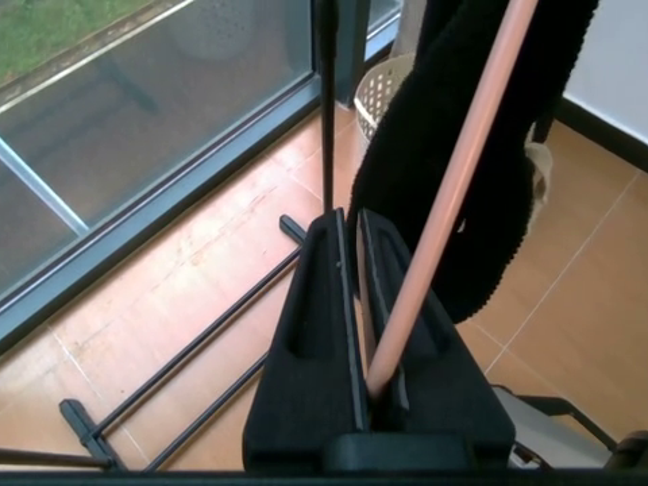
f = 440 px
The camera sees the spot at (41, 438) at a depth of 105.7 cm.
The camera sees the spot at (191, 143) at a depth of 131.4 cm.
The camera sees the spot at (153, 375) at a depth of 111.8 cm.
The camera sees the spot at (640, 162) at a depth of 133.9 cm.
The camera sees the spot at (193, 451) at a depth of 104.2 cm.
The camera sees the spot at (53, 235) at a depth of 115.0 cm.
